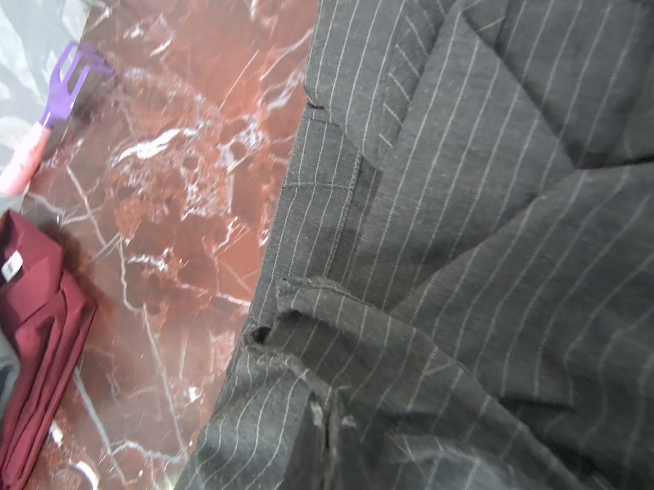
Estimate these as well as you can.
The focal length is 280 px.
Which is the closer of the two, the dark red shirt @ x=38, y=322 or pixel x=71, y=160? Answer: dark red shirt @ x=38, y=322
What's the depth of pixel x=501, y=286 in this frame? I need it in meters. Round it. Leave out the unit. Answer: 0.12
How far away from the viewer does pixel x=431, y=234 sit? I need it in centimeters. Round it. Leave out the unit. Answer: 14
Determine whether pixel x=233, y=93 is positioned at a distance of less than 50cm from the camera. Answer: Yes.
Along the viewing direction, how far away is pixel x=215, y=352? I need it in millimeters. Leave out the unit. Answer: 210
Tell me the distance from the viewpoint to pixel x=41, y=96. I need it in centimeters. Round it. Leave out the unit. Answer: 41
